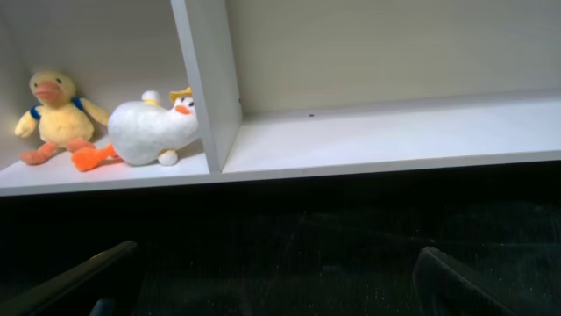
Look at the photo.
What is the projected distance from the fingertips to the yellow plush duck along the approach direction?
A: 89 mm
B: 164 mm
C: 49 mm
D: 303 mm

D

side-to-side offset of the yellow plush duck from fingertips
A: right: 315 mm
B: left: 315 mm

B

